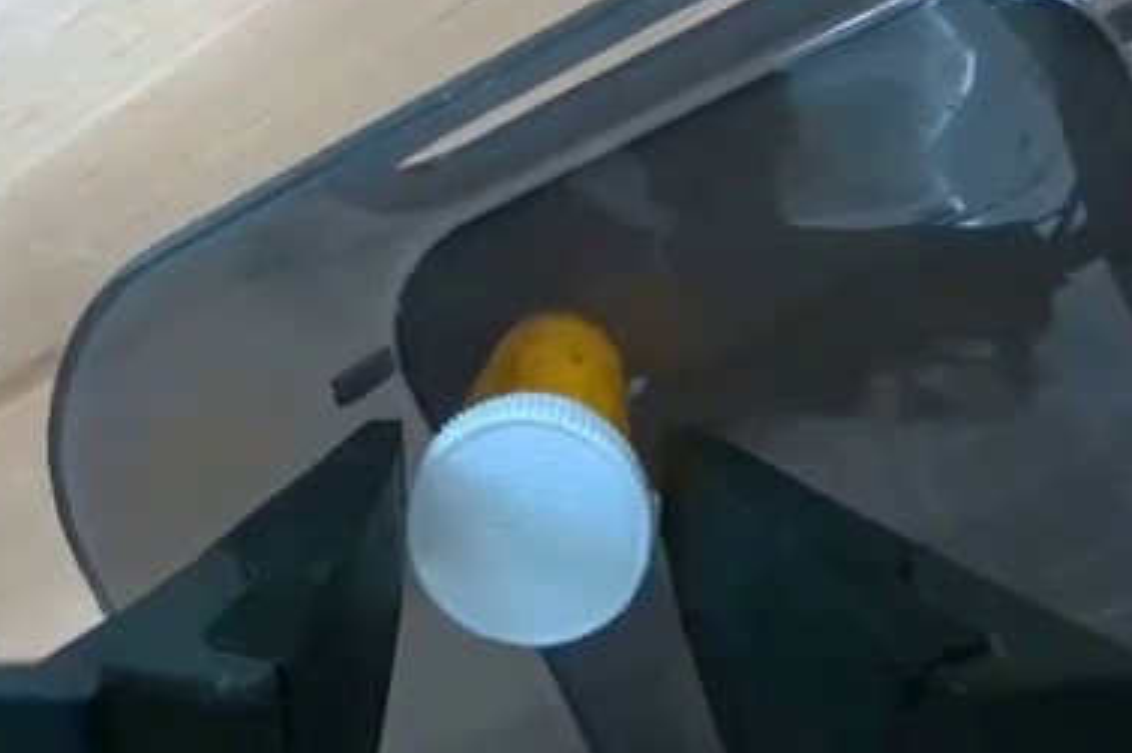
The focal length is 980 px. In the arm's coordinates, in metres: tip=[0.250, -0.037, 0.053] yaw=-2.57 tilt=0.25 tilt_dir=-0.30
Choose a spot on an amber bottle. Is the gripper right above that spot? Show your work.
Amber bottle: pixel (535, 493)
Where the gripper would land: (537, 463)
Gap right in the image ≈ 0.000 m
Gap up in the image ≈ 0.000 m
Image right, in the arm's axes = (cos(yaw), sin(yaw)) = (cos(-2.57), sin(-2.57)) = (-0.841, -0.541)
Image up, in the arm's axes = (-sin(yaw), cos(yaw)) = (0.541, -0.841)
Move = gap right · image right + gap up · image up = 0.000 · (-0.841, -0.541) + 0.000 · (0.541, -0.841) = (0.000, 0.000) m
Goal = tip + move = (0.250, -0.037) + (0.000, 0.000) = (0.250, -0.037) m
Distance to move = √(0.000² + 0.000²) = 0.000 m
Lined up (within 0.02 m)? 0.000 < 0.02, so yes
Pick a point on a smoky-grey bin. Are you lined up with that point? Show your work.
Smoky-grey bin: pixel (1040, 286)
Where the gripper would land: (537, 463)
Gap right in the image ≈ 0.072 m
Gap up in the image ≈ 0.014 m
Image right, in the arm's axes = (cos(yaw), sin(yaw)) = (cos(-2.57), sin(-2.57)) = (-0.841, -0.541)
Image up, in the arm's axes = (-sin(yaw), cos(yaw)) = (0.541, -0.841)
Move = gap right · image right + gap up · image up = 0.072 · (-0.841, -0.541) + 0.014 · (0.541, -0.841) = (-0.053, -0.051) m
Goal = tip + move = (0.250, -0.037) + (-0.053, -0.051) = (0.197, -0.088) m
Distance to move = √((-0.053)² + (-0.051)²) = 0.074 m
Lined up (within 0.02 m)? 0.074 ≥ 0.02, so no
